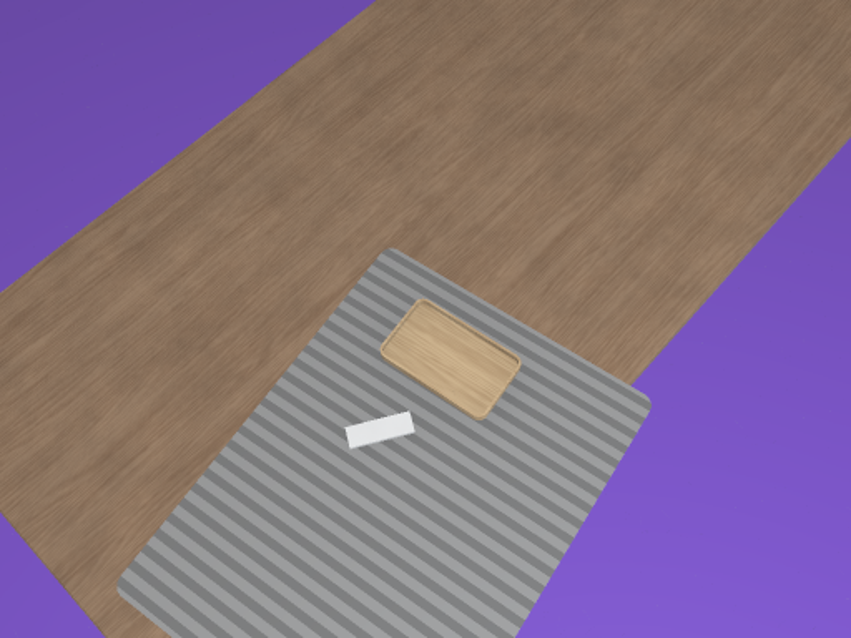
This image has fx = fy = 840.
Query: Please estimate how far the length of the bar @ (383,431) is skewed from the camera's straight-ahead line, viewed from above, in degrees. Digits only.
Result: 78
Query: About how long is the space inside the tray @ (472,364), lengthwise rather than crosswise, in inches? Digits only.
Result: 5
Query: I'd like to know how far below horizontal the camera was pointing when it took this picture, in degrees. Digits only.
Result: 64
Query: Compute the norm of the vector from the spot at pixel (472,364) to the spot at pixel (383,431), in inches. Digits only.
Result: 5
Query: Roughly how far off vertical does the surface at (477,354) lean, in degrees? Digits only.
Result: 90
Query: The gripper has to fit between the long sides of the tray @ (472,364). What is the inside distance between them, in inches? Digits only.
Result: 3
